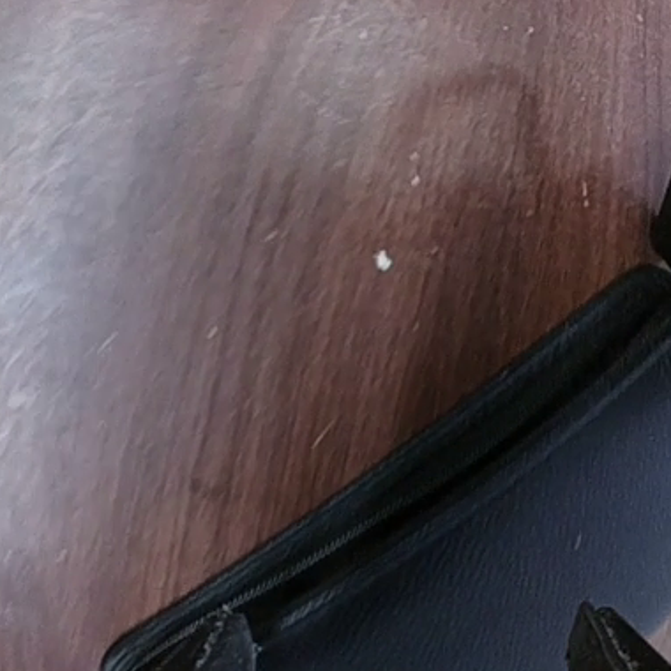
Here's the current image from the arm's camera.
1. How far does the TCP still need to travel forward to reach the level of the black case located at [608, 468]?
6.5 cm.
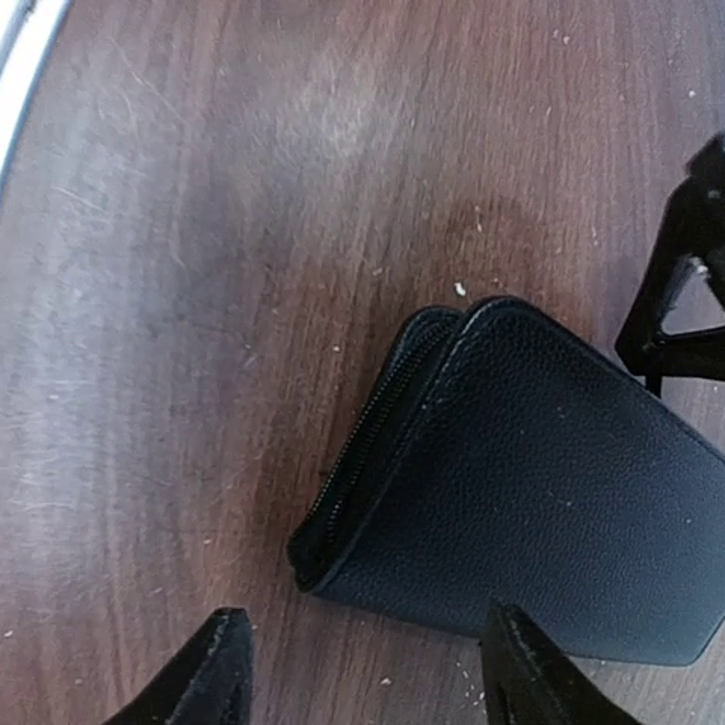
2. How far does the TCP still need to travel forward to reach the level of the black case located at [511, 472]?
5.5 cm.
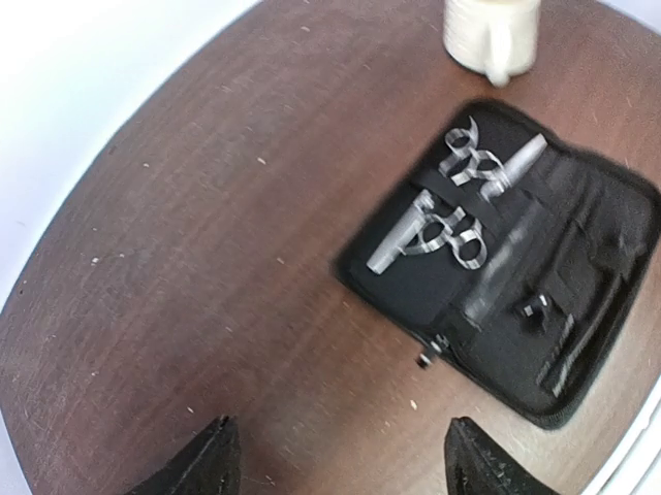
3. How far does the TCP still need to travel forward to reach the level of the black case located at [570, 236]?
15.1 cm.
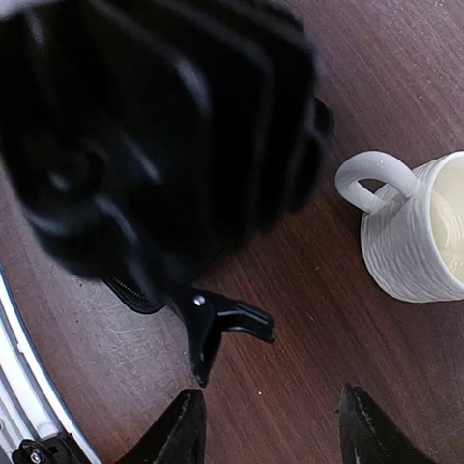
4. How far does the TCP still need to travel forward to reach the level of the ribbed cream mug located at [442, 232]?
14.4 cm.
